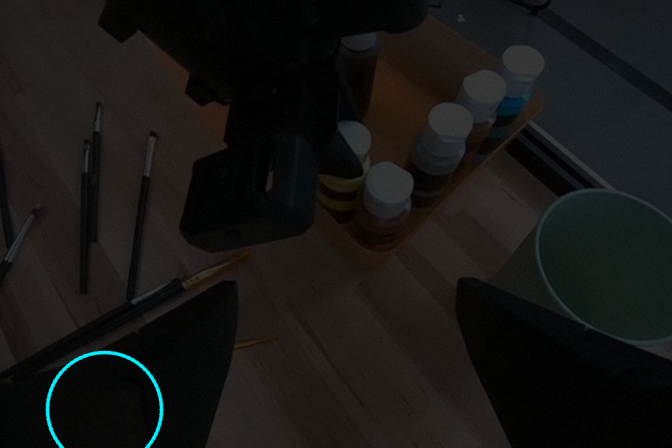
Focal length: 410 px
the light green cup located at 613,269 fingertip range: 8.3 in
